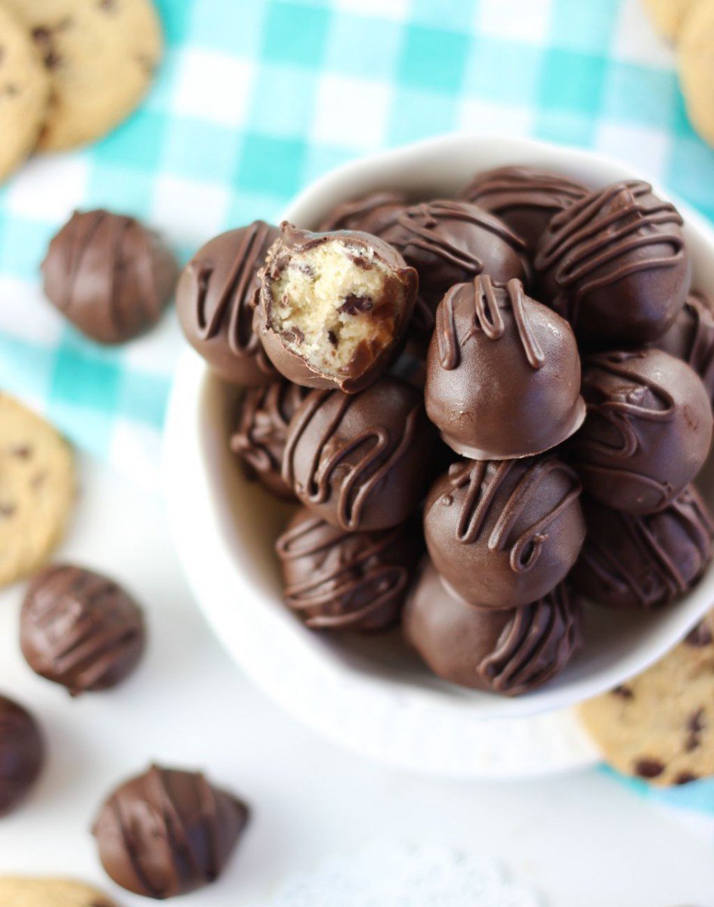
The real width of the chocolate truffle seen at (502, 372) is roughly 3.0 centimetres.
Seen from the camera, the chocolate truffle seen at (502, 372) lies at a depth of 25.9 centimetres.
